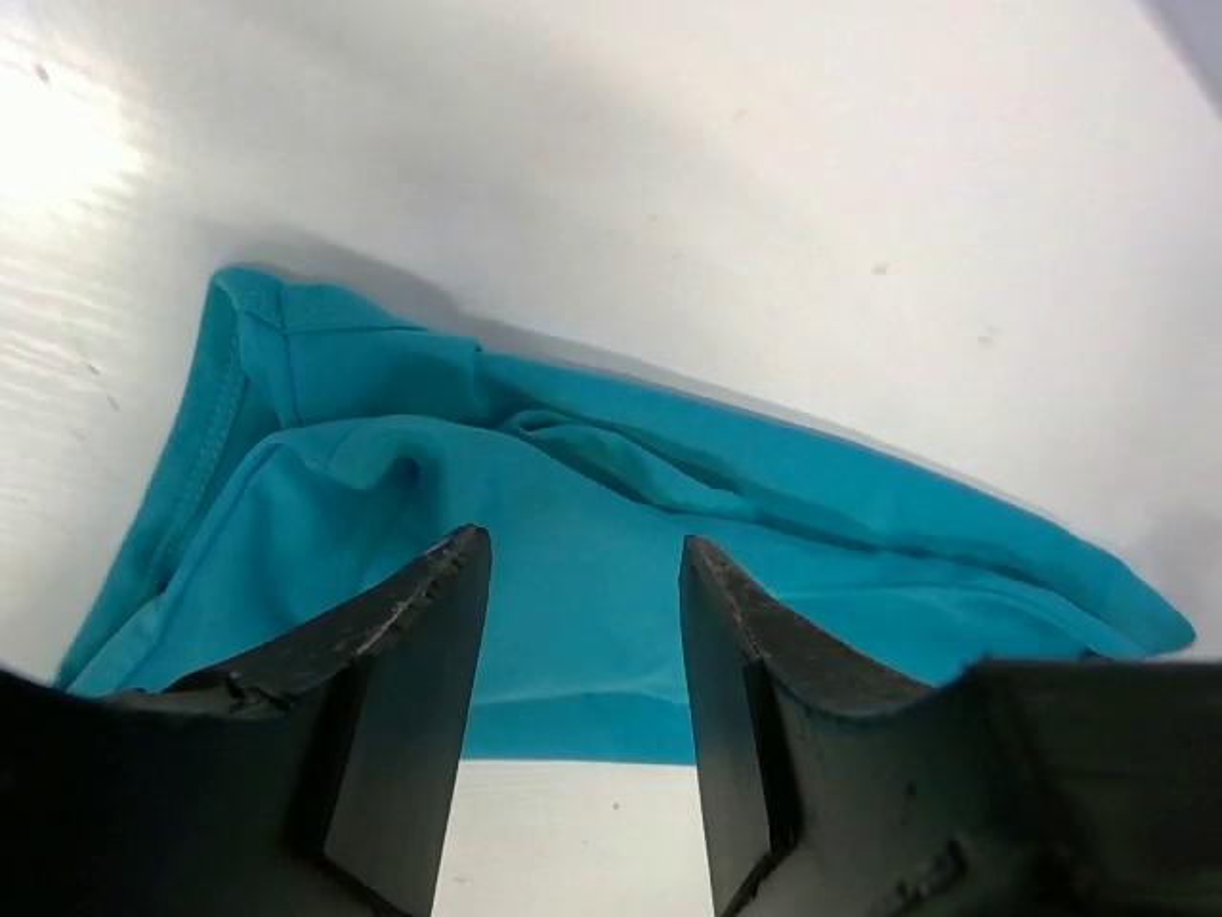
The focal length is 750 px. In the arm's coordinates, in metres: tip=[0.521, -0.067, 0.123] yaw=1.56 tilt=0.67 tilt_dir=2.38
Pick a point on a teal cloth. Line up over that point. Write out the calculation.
Teal cloth: at (340, 434)
Going straight down, the gripper lands at: (477, 443)
Error right in the image ≈ -0.033 m
Error up in the image ≈ 0.008 m
Image right, in the arm's axes = (cos(yaw), sin(yaw)) = (cos(1.56), sin(1.56)) = (0.011, 1.000)
Image up, in the arm's axes = (-sin(yaw), cos(yaw)) = (-1.000, 0.011)
Move = error right * image right + error up * image up = -0.033 * (0.011, 1.000) + 0.008 * (-1.000, 0.011) = (-0.008, -0.033) m
Target = tip + move = (0.521, -0.067) + (-0.008, -0.033) = (0.513, -0.100) m
Length of the move = sqrt((-0.008)^2 + (-0.033)^2) = 0.034 m
Lined up before moving (within 0.02 m)? 0.034 >= 0.02, so no
